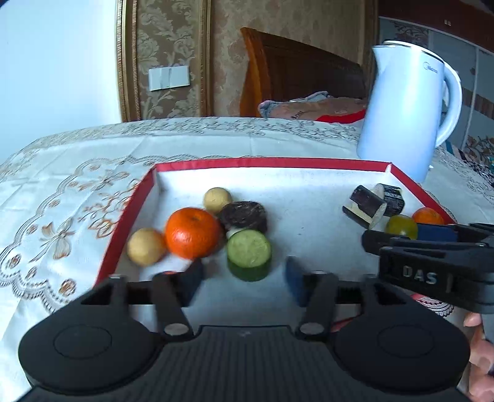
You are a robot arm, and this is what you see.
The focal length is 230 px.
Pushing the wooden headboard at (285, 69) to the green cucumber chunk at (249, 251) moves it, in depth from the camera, closer
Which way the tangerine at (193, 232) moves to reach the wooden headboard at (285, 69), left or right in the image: right.
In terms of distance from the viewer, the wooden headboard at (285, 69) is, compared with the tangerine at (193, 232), farther.
